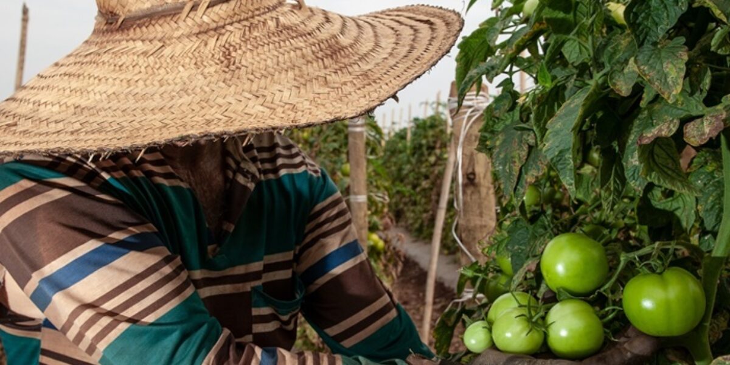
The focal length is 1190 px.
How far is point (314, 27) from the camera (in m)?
1.373
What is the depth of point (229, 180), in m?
1.529
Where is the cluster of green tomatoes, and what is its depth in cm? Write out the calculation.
Pixel: (575, 314)
Edge pixels: (468, 327), (702, 289)
Apparent span = √((702 - 468)² + (327 - 289)²) = 237 px
Real span ≈ 23.6 cm
Depth = focal length · real span / apparent span = 1190 · 23.6 / 237 = 118.5 cm
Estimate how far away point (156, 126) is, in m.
1.237
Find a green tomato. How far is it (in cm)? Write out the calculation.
Pixel: (664, 302)
Edge pixels: (623, 303), (704, 300)
Apparent span = √((704 - 623)² + (303 - 300)²) = 81 px
Real span ≈ 7.7 cm
Depth = focal length · real span / apparent span = 1190 · 7.7 / 81 = 113.1 cm
